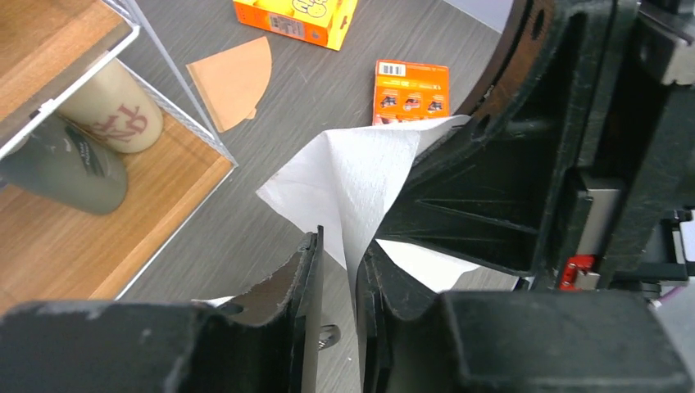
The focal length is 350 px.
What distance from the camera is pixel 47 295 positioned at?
15.40 inches

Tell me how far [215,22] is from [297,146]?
0.228 meters

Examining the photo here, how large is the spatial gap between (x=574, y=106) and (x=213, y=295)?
411 millimetres

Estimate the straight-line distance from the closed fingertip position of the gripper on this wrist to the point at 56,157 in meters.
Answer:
0.310

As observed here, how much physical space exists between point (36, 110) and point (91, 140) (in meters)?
0.189

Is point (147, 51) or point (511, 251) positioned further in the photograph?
point (147, 51)

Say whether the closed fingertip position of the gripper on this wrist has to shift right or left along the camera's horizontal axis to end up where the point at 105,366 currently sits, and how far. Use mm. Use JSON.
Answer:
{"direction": "left", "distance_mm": 18}

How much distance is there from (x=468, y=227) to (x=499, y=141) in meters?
0.044

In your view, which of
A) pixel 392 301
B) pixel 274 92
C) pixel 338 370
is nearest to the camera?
pixel 392 301

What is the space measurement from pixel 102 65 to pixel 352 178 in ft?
0.622

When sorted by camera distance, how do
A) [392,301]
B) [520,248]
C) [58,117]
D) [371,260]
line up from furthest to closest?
1. [58,117]
2. [520,248]
3. [371,260]
4. [392,301]

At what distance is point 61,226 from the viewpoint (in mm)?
411

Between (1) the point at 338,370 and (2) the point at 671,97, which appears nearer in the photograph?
(2) the point at 671,97

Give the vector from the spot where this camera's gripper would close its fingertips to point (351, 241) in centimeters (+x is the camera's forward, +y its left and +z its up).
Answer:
(-1.5, -0.5, 0.1)

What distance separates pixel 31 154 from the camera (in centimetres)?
29.7

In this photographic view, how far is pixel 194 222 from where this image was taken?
17.12 inches

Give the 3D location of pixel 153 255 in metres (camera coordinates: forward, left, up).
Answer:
(0.420, 0.231, -0.070)

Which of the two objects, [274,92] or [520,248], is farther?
[274,92]

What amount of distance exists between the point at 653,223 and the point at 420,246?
8.2 centimetres

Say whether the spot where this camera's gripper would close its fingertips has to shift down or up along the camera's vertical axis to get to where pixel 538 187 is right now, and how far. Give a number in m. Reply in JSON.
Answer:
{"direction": "up", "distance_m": 0.022}

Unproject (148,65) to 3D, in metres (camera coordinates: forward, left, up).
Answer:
(0.485, 0.274, 0.182)

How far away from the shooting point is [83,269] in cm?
40.1

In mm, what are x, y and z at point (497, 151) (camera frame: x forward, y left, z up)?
(126, -53, 16)

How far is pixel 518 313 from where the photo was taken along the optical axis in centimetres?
3.3

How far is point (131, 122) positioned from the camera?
1.263 ft

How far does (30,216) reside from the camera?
0.412 m

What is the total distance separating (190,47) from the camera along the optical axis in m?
0.497
